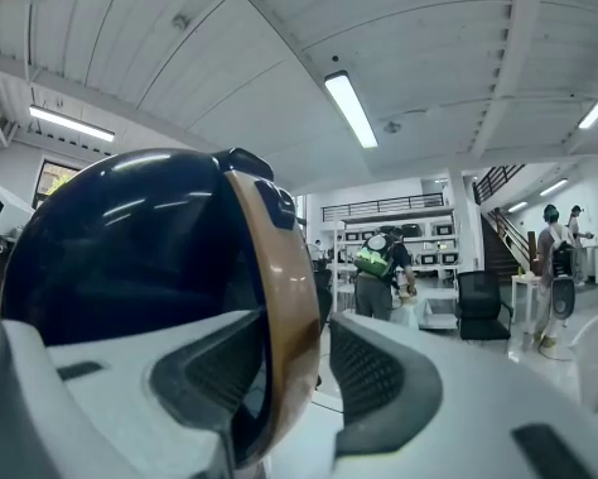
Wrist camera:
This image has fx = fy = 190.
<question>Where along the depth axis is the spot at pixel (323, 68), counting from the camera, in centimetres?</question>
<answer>Estimated at 134.1 centimetres.</answer>
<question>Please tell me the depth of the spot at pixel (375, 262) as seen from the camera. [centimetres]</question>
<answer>The spot at pixel (375, 262) sits about 180.1 centimetres away.</answer>
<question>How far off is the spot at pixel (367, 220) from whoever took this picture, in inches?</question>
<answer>Depth: 121.4 inches.</answer>
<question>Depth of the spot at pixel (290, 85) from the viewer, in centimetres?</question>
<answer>152.3 centimetres, roughly.</answer>
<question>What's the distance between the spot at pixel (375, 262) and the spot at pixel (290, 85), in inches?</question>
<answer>Close to 76.2 inches.</answer>
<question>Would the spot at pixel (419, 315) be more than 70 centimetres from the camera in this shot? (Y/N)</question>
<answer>Y</answer>
